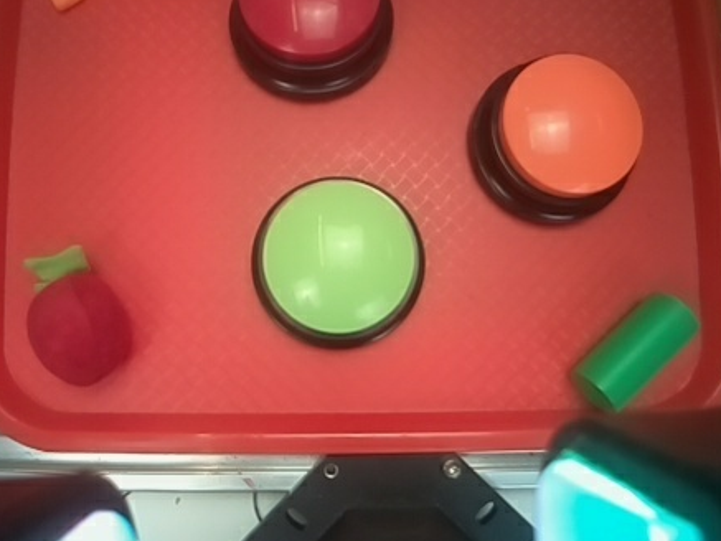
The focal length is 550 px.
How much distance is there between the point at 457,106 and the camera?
0.300 m

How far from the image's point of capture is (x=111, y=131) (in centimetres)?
28.8

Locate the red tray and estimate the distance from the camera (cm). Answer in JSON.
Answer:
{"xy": [175, 152], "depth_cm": 28.8}

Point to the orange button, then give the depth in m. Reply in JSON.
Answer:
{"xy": [556, 139], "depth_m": 0.263}

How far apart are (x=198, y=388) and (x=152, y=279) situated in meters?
0.061

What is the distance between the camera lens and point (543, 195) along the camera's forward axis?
0.881ft

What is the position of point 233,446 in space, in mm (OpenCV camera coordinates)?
(-62, 86, 260)

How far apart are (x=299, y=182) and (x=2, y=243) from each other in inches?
6.30

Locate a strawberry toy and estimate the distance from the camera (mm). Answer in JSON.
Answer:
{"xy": [78, 324], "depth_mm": 242}

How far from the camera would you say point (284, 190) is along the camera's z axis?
0.949 ft

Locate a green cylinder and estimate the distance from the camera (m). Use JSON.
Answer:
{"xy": [637, 350], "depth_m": 0.263}

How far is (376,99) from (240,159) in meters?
0.080

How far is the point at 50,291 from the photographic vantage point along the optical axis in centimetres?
24.7

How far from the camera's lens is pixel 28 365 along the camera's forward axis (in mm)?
270

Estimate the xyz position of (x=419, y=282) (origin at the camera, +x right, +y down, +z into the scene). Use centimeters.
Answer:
(3.0, 0.6, 27.7)

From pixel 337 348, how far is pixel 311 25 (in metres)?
0.160

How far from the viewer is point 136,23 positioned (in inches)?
11.64

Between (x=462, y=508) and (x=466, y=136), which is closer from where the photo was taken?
(x=462, y=508)

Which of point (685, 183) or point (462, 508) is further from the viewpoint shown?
point (685, 183)

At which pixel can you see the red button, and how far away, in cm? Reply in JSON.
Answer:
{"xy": [312, 9], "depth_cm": 26.8}

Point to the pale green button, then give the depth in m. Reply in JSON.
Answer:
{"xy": [339, 259], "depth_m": 0.258}

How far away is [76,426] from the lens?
0.261 m
